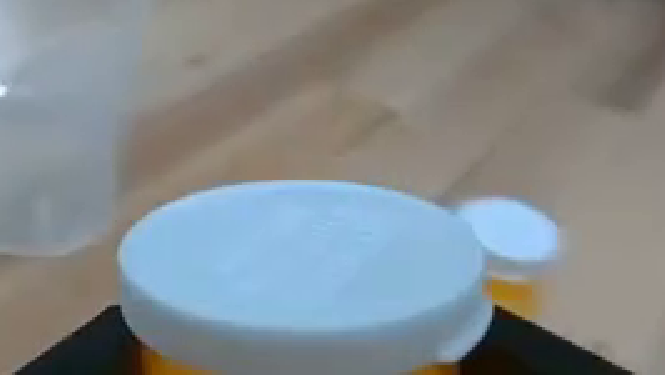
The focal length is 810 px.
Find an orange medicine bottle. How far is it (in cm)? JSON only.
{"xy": [303, 301], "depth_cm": 8.7}
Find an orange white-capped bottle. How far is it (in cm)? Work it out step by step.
Location: (521, 238)
Edge pixels: (500, 198), (541, 310)
Apparent size = sqrt((541 - 500)**2 + (310 - 198)**2) = 119 px
Physical size ~ 3.0 cm
Distance from the camera = focal length * physical size / apparent size = 810 * 3.0 / 119 = 20.4 cm
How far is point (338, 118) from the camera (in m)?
0.363
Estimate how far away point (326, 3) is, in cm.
46.9
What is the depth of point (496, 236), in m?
0.195
